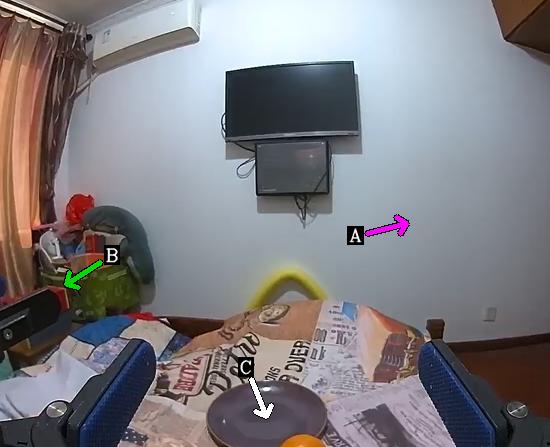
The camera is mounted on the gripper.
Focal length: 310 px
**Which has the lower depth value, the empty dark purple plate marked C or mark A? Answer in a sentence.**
The empty dark purple plate marked C is in front.

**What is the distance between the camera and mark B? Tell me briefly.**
About 1.51 meters from the camera.

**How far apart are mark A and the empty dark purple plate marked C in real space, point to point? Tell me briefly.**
Roughly 1.40 meters in a straight line.

